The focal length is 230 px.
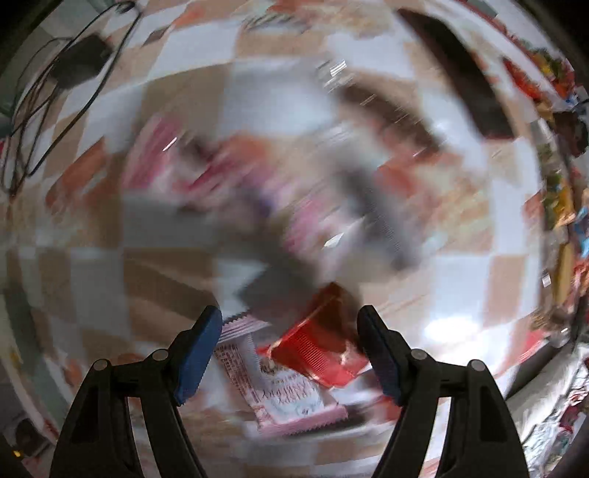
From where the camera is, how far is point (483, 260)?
14.0 centimetres

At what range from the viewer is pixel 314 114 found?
0.12 m

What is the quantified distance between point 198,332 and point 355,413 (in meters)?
0.14

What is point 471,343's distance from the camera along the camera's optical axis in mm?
144

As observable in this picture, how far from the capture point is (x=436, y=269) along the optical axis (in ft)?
0.45

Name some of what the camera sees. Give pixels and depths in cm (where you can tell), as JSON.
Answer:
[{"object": "red packet", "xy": [324, 349], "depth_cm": 11.6}, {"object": "pink packet", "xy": [284, 393]}]

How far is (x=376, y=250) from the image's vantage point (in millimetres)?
132

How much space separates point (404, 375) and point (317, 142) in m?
0.13

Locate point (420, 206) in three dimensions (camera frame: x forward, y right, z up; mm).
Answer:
(133, 89, 30)

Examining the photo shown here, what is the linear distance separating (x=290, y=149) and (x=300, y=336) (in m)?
0.11

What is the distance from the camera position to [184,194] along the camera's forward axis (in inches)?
4.78

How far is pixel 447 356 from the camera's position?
14.3 cm

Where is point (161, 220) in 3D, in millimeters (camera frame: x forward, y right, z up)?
(122, -79, 19)

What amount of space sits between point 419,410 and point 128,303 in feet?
0.55

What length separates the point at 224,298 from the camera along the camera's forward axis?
0.13m
